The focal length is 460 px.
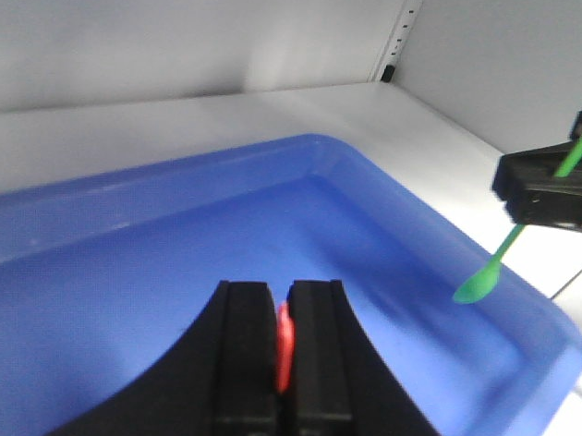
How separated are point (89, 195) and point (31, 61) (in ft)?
0.52

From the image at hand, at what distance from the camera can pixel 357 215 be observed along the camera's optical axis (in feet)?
1.24

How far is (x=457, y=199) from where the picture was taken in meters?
0.46

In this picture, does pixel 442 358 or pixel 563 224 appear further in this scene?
pixel 442 358

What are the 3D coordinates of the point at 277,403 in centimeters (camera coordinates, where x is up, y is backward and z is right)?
(-3.0, -7.5, -0.2)

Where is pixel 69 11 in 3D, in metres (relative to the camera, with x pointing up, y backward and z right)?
(0.161, -0.346, -0.172)

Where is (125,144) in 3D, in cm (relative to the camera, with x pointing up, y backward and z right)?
(6.1, -37.1, -13.7)

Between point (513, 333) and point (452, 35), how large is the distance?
419 millimetres

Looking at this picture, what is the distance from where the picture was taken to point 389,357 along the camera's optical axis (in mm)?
275

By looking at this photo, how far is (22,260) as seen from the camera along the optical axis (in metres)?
0.25

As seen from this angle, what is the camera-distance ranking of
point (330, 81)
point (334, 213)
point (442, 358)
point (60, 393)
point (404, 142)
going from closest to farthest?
point (60, 393), point (442, 358), point (334, 213), point (404, 142), point (330, 81)

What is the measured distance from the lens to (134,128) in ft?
1.29

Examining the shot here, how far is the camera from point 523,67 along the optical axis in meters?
0.53

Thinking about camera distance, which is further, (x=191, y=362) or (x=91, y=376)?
(x=91, y=376)

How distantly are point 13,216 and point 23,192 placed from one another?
1.5 cm

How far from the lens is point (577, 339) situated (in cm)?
29.1

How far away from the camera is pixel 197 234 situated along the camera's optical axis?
1.005 feet

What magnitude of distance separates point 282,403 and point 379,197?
0.31 m

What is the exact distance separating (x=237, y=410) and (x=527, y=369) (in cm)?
27.1

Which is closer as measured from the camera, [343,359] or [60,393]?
[343,359]

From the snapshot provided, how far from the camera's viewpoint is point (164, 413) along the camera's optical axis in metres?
0.06

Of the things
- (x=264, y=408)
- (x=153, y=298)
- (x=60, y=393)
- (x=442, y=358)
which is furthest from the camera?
(x=442, y=358)
